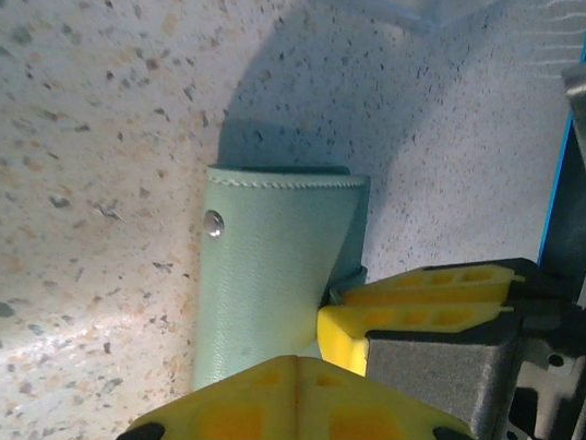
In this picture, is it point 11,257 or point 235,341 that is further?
point 235,341

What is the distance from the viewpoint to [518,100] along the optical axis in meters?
0.344

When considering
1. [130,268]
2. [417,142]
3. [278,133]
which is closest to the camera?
[130,268]

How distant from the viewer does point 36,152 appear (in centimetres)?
9.2

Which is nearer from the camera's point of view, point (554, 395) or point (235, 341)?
point (554, 395)

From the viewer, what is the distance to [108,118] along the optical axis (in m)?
0.102

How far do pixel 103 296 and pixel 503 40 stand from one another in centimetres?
30.0

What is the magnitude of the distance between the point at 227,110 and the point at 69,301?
0.068 metres

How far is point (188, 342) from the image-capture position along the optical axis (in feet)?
0.443

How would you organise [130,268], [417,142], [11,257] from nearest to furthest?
[11,257] < [130,268] < [417,142]

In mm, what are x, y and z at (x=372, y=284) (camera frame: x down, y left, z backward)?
(24, -30, -161)

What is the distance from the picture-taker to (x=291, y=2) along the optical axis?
0.138 m

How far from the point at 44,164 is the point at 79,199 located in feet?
0.036

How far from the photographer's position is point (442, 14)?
0.696ft

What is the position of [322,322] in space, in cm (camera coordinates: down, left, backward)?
(3.6, -1.0, -15.0)

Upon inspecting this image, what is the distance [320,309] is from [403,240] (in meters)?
0.099

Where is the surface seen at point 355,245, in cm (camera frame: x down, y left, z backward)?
(1.0, -2.4, -16.5)

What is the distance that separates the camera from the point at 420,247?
257 mm

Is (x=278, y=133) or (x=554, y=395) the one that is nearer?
(x=554, y=395)

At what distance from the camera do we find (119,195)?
10.8 cm

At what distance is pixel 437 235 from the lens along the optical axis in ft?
0.891

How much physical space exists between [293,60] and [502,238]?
327mm

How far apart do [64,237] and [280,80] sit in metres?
0.082
